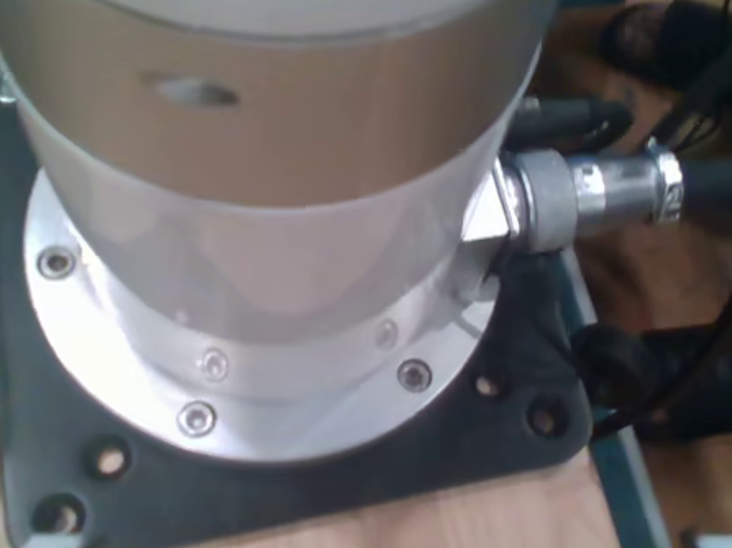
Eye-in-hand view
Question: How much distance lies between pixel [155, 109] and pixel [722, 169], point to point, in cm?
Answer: 17.2

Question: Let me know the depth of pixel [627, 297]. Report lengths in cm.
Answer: 112.8

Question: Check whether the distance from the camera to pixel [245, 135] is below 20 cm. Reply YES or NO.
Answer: YES

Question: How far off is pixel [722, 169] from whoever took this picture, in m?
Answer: 0.255

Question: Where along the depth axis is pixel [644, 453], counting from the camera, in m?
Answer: 1.056

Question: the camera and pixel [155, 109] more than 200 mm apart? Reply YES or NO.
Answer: NO

